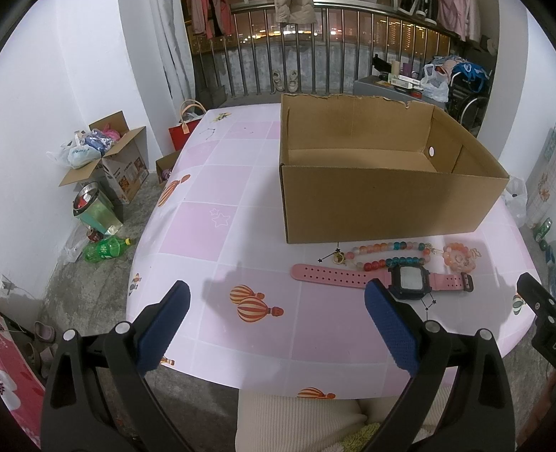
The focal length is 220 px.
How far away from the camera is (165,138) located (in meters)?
1.15

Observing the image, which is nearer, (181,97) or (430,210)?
(430,210)

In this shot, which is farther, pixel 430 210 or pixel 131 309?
pixel 131 309

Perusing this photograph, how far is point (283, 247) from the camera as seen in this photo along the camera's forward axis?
26.5 centimetres

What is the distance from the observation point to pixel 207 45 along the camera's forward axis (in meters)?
1.65

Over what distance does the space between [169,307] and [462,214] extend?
32.4cm

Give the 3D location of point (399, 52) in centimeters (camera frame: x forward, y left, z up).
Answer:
(145.5, -125.2, 178.4)

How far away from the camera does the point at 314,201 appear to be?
0.21 meters

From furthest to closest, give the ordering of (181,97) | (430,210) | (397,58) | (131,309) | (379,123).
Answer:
(397,58), (181,97), (379,123), (131,309), (430,210)

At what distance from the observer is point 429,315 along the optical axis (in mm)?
186

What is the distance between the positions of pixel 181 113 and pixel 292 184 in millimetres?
1251

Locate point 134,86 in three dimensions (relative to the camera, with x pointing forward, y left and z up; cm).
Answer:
(79.2, 75.6, 73.2)

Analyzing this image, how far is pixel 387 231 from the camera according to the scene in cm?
24.5

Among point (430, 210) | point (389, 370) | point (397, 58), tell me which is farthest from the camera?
point (397, 58)

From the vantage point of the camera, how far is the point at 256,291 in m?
0.23

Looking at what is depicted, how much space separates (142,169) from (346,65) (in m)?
2.12

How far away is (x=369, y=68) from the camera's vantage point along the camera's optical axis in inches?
67.31

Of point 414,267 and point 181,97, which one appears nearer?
point 414,267

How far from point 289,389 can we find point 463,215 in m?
0.29

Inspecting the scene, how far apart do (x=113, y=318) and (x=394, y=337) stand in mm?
1017

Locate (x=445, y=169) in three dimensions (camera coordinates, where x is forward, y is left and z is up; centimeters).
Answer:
(30.5, -30.6, 10.1)

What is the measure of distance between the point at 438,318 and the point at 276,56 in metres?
2.45

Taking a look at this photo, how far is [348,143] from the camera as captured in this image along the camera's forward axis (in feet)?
1.25
